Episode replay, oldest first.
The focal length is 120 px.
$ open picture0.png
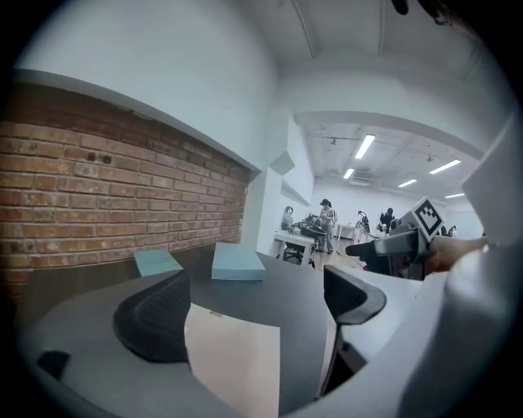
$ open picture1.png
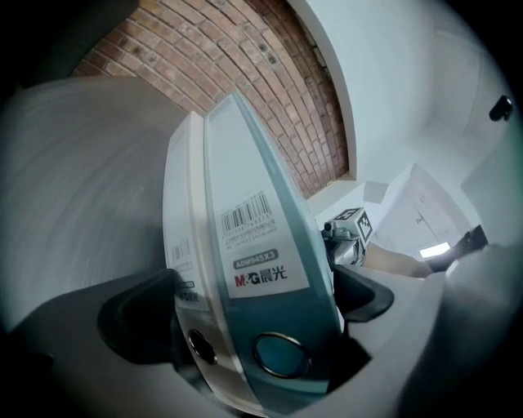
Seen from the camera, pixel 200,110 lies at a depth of 16.7 inches.
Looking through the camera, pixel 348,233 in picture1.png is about 8.4 inches away.
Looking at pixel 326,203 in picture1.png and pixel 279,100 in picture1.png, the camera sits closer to pixel 279,100 in picture1.png.
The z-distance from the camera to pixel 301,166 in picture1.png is 32.6 inches.
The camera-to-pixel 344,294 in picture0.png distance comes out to 2.7 inches.
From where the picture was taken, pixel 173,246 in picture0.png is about 24.3 inches away.
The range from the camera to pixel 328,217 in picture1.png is 44.5 inches.
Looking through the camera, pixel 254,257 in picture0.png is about 24.8 inches away.
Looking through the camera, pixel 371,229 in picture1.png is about 8.6 inches away.
